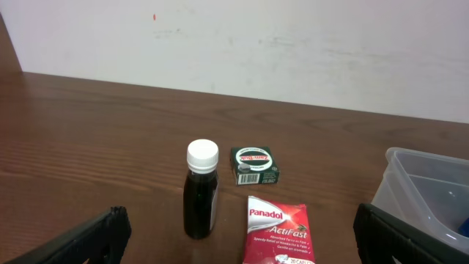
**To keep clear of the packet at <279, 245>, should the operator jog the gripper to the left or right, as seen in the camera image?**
left

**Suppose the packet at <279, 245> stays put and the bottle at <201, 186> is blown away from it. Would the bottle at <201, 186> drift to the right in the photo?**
no

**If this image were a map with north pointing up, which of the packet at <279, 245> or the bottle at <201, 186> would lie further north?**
the bottle

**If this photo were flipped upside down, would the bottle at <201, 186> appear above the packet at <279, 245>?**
no

